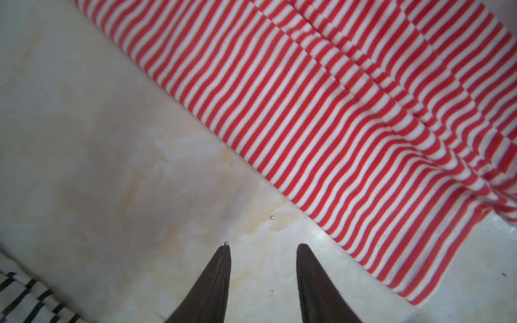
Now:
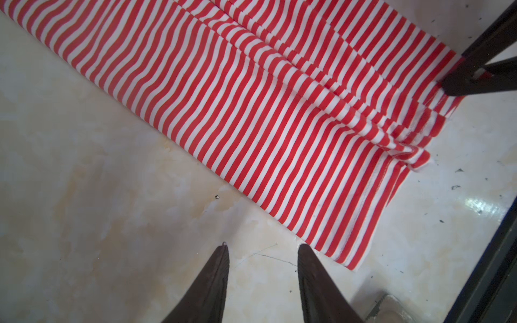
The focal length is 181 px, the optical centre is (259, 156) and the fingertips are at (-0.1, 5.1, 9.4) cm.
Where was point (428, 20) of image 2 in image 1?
out of view
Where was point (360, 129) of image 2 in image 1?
[443, 164]
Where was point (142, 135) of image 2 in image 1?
[204, 145]
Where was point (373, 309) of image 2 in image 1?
out of view
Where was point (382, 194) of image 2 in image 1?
[458, 234]
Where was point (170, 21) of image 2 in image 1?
[248, 28]
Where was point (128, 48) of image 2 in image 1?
[200, 54]
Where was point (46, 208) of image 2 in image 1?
[108, 205]
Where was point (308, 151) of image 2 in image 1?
[380, 180]
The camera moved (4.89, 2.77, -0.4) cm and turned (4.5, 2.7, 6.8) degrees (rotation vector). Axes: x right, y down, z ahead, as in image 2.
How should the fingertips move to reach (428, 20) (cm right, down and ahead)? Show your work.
Match in image 1: out of view, so can't triangulate
Depth ≈ 15.8 cm
Right of the camera ≈ 14.8 cm
Down from the camera ≈ -11.2 cm
From the fingertips = (right, down, depth) - fingertips = (14.8, -11.2, 15.8) - (-0.1, 5.1, 9.4) = (14.9, -16.3, 6.4) cm
Between the fingers? no
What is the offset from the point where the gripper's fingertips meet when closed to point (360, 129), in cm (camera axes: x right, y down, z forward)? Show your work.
Match in image 1: (443, 164)
Lens distortion: small
Without the rotation = (443, 164) rotated by (-4.5, -2.7, -6.8) degrees = (427, 157)
Parallax in x = 427 - 360 = 67 px
Pixels from centre = 427 - 259 = 168 px
Depth = (focal length · move right - pixels from centre · move ahead) / parallax = (181 · 4.89 - 168 · (-0.4)) / 67 = (885.09 - (-67.2)) / 67 = 952.29 / 67 = 14.2 cm
Right of the camera = (x - centre x) · depth / focal length = (360 - 259) · 14.2 / 181 = 7.9 cm
Down from the camera = (y - centre y) · depth / focal length = (129 - 156) · 14.2 / 181 = -2.1 cm
From the fingertips = (right, down, depth) - fingertips = (7.9, -2.1, 14.2) - (-0.1, 5.1, 9.4) = (8.0, -7.2, 4.8) cm
Between the fingers? no
